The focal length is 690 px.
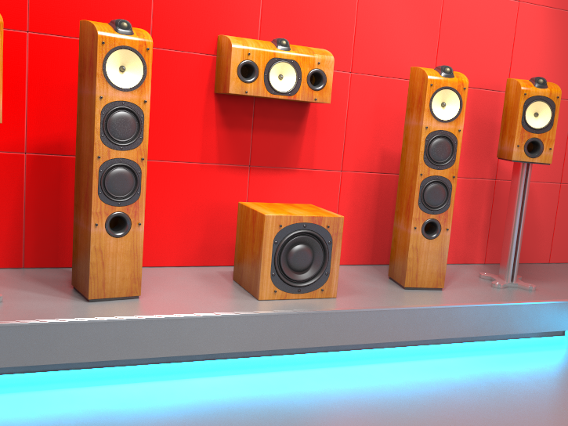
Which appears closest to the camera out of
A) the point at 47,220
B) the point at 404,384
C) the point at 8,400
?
the point at 8,400

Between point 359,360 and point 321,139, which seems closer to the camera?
point 359,360

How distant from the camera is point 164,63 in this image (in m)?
3.18

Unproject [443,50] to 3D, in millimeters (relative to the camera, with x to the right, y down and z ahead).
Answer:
(851, -869, 3696)

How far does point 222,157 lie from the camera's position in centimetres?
335

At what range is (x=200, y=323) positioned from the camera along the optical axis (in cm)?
260

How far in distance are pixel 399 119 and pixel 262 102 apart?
77 centimetres

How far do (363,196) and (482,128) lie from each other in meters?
0.83

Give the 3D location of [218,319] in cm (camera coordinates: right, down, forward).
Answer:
(-24, 40, 262)

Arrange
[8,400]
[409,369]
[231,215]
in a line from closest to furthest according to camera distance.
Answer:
[8,400], [409,369], [231,215]

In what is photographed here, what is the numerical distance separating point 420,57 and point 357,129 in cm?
52

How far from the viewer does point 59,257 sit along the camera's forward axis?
3.15 m

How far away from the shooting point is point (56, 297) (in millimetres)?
2689

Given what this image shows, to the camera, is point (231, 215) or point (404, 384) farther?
point (231, 215)

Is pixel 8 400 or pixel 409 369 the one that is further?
pixel 409 369

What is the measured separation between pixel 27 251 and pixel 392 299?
1.61 m

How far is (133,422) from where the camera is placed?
7.35ft

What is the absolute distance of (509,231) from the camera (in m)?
3.49

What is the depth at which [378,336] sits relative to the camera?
2896mm

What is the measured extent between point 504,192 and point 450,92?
111cm

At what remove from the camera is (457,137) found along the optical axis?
10.4ft

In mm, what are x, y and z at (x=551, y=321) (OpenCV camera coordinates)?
(1282, 520, 3249)

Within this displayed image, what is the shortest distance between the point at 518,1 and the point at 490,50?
0.33 meters
